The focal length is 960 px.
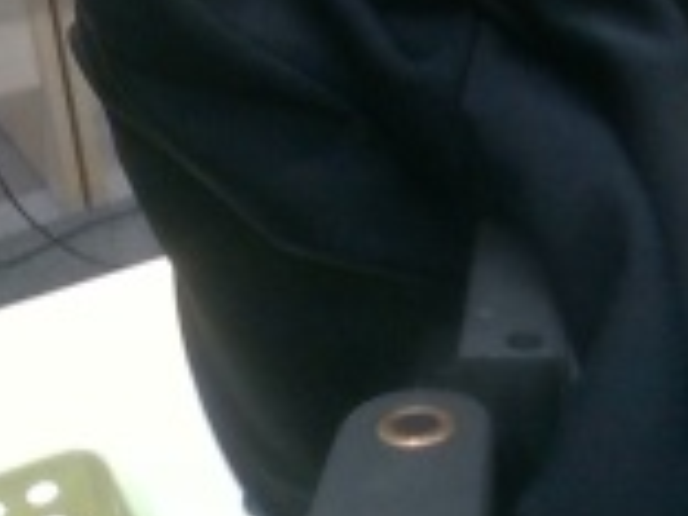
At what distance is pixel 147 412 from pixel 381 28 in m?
0.36

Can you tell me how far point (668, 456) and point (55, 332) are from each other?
1.505ft

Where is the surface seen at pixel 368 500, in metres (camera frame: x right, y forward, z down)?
(0.002, 0.065, 0.016)

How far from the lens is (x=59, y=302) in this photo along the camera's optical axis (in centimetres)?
52.4

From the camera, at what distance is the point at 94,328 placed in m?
0.51

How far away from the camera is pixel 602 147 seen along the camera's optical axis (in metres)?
0.09

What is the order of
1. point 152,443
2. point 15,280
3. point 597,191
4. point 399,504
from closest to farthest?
point 399,504 → point 597,191 → point 152,443 → point 15,280

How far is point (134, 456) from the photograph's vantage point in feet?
1.39

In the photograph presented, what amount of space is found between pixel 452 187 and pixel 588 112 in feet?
0.06

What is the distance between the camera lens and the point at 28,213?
1617 millimetres

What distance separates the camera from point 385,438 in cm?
7.2

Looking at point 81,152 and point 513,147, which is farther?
point 81,152

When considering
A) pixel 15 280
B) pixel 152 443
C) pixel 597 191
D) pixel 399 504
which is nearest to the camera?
pixel 399 504

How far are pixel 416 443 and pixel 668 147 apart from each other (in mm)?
39

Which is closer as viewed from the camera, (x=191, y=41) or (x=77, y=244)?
(x=191, y=41)

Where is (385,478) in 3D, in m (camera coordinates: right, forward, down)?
(0.003, 0.067, 0.015)

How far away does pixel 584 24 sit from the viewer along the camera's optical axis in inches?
3.66

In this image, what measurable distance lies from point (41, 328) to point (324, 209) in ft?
1.40

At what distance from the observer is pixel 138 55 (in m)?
0.10

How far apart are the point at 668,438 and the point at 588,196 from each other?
0.03 metres

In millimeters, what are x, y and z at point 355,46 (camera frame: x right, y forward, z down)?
(1, 100, -22)

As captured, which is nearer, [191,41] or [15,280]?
[191,41]

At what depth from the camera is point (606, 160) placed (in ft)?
0.30
